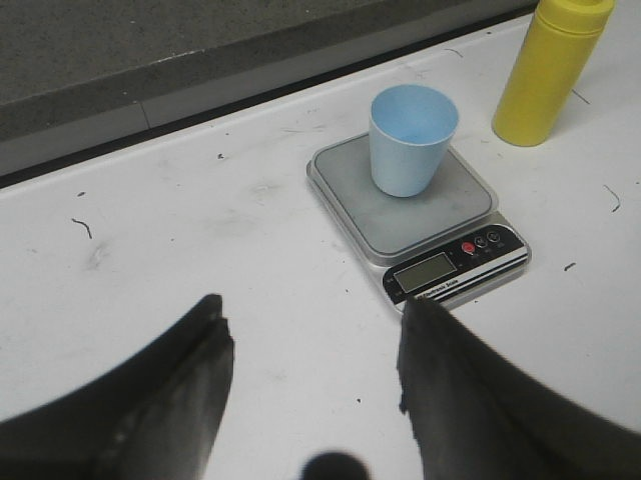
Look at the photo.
depth check: the surface at (71, 219) beyond the surface at (47, 360)? Reply YES or NO.

YES

In this image, which is closer: the surface at (433, 352) or the surface at (152, 166)?

The surface at (433, 352) is the nearer one.

From the camera's point of view, is the surface at (463, 355) or the surface at (456, 158) farther away?

The surface at (456, 158).

Next, the distance between the surface at (456, 158) and the surface at (71, 219). Give it in cm. A rough figure will do.

Roughly 39 centimetres.

For this image, determine the depth of the surface at (505, 274). Give it in cm. A rough figure will do.

Maybe 44 centimetres.

